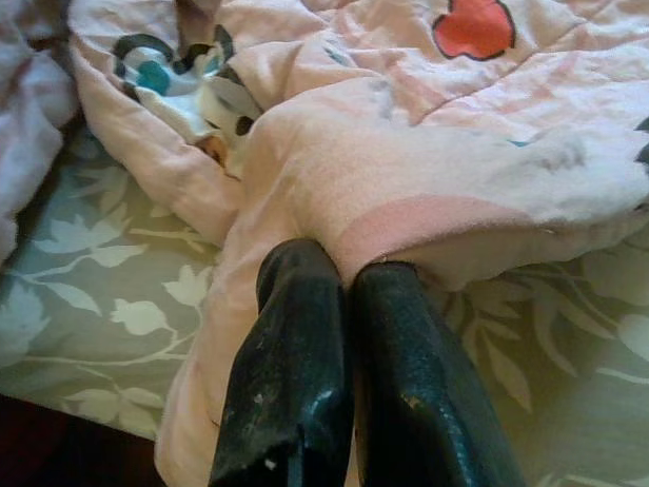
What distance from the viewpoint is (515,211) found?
9.8cm

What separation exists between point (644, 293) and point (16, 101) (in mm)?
347

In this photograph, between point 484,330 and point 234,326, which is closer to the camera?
point 234,326

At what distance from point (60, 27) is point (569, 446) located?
353 mm

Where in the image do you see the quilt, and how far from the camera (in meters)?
(407, 190), 0.090 meters

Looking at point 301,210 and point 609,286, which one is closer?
point 301,210

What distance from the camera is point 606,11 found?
0.790 feet

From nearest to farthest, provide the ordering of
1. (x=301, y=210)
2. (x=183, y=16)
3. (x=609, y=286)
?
(x=301, y=210), (x=609, y=286), (x=183, y=16)

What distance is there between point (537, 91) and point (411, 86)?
0.220 ft

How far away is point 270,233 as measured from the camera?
123 millimetres

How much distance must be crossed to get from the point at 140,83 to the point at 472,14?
198 millimetres

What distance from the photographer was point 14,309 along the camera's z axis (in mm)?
259

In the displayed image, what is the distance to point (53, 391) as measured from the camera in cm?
25.9

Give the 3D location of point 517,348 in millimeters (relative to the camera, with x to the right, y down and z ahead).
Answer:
(91, 49, 200)

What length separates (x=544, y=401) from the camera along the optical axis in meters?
0.192

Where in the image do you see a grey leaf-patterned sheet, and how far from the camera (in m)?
[121,305], 0.247 m

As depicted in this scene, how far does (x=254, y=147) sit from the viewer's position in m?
0.168

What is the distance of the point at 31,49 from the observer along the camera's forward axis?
245 mm

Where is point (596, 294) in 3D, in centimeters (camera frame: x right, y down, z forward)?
(12.9, 2.4, 20.0)
